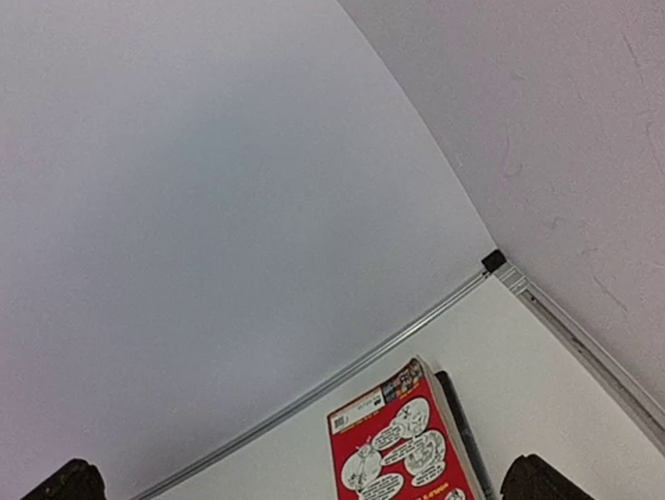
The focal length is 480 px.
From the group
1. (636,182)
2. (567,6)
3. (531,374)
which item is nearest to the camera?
(567,6)

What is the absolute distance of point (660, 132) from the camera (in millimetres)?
171

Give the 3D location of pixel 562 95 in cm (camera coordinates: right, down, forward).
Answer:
(12.6, -8.3, 23.1)

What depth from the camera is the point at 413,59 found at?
0.43 metres

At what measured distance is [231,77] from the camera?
0.52 meters

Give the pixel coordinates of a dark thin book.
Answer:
(465, 428)

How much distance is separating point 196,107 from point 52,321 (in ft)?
1.21

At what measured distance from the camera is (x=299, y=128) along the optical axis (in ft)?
1.81

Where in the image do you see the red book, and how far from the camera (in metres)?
(407,464), 0.402 metres

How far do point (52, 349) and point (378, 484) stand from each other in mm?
506

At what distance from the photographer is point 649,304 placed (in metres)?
0.28

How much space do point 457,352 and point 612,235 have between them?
0.31 meters

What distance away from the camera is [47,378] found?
24.87 inches

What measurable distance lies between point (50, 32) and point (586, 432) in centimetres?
70.3

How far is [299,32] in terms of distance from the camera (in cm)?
50.7

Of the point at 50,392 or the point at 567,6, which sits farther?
the point at 50,392

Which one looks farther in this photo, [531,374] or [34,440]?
[34,440]

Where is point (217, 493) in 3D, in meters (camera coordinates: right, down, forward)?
(-0.163, 0.353, 0.617)

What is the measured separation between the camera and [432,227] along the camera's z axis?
2.077 ft
